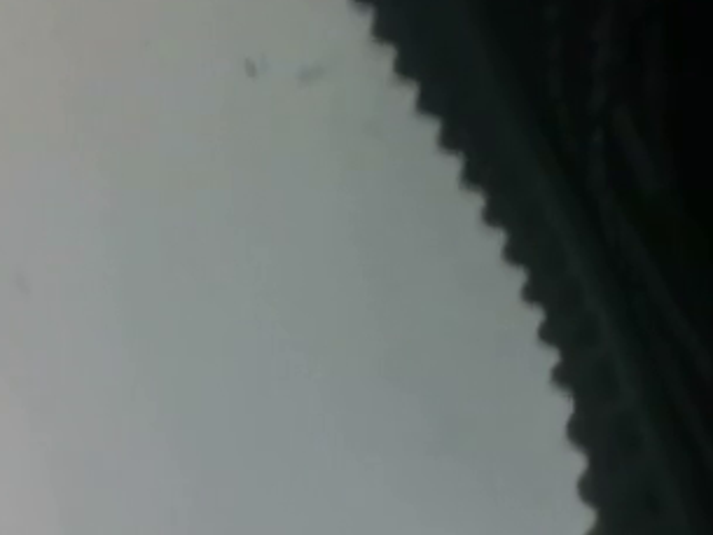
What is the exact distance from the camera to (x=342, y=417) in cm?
26.4

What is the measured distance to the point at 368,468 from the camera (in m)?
0.26

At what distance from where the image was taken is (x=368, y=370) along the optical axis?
0.26 meters

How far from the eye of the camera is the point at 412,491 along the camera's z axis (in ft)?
0.86

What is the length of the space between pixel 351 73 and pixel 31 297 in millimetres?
75

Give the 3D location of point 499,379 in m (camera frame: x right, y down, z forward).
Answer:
(0.026, 0.021, 0.259)

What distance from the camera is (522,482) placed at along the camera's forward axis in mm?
260

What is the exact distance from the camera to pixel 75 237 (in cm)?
26.9

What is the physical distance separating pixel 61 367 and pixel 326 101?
0.07 m

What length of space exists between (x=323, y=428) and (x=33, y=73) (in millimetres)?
86

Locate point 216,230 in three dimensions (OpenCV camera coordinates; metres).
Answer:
(-0.026, -0.007, 0.264)

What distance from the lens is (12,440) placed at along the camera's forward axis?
27.5 cm

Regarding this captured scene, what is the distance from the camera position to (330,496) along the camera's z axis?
10.47 inches

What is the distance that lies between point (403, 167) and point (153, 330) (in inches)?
2.25

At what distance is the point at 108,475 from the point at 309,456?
0.131 ft

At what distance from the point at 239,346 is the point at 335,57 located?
5.7 centimetres

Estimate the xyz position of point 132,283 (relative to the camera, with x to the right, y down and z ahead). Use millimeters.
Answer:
(-43, 3, 268)

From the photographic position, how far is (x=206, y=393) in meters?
0.27
